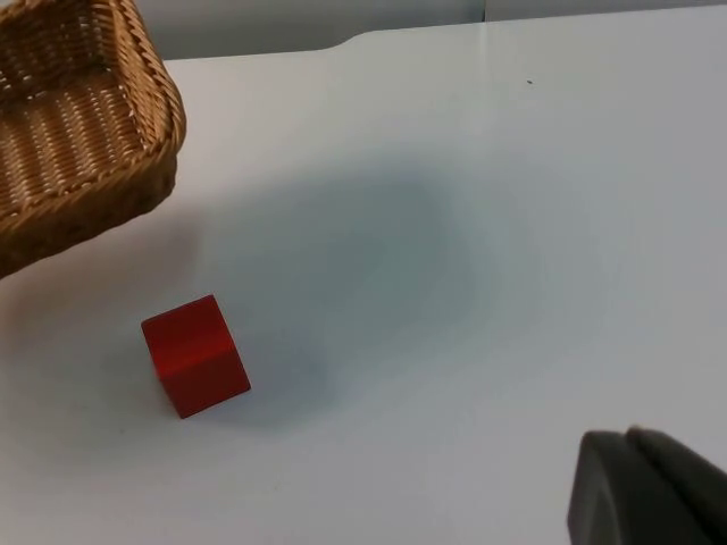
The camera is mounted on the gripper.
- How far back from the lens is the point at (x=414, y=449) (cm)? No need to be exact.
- The camera is 42 cm from the point at (x=414, y=449).
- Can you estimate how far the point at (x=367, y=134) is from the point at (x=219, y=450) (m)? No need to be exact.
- Best guess: 0.33 m.
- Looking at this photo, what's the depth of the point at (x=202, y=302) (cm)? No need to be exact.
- It's about 44 cm away.
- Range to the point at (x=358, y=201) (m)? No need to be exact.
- Roughly 0.58 m.
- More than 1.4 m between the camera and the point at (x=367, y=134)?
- No.
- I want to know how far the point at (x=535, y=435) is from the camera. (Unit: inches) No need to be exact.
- Its depth is about 17 in.
